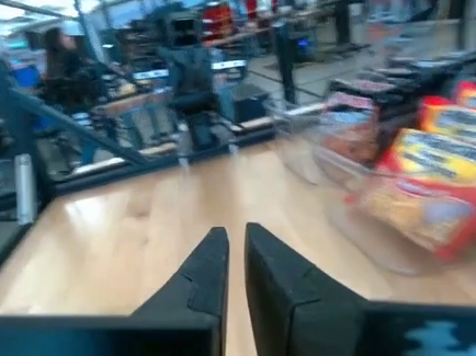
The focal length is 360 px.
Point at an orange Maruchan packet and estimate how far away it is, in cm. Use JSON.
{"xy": [474, 98], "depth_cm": 39.2}
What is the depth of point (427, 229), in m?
0.329
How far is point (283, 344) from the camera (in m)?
0.072
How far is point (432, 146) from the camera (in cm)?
36.9
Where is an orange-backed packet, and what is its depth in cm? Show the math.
Position in the image: (444, 185)
Edges: (411, 239), (468, 143)
Span in the image = √((468 − 411)² + (239 − 143)²) = 112 px
Actual span ≈ 10.8 cm
Depth = focal length × actual span ÷ span in the image = 360 × 10.8 ÷ 112 = 34.7 cm
